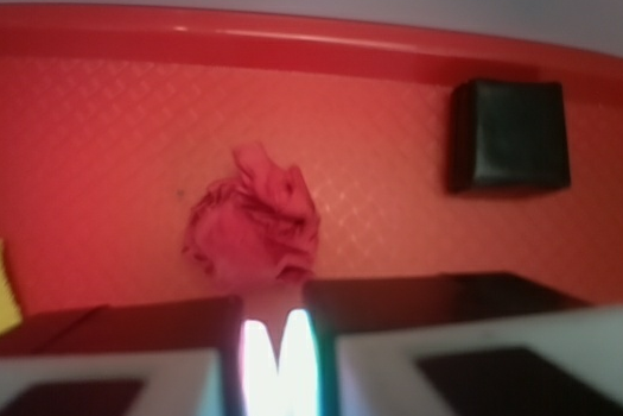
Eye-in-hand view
What's the actual width across the paper?
1. 1 in
2. 2 in
2
Measure the straight-line distance from the block at (508,136) to the paper at (253,228).
1. 2 in
2. 8 in
3. 4 in
4. 14 in
3
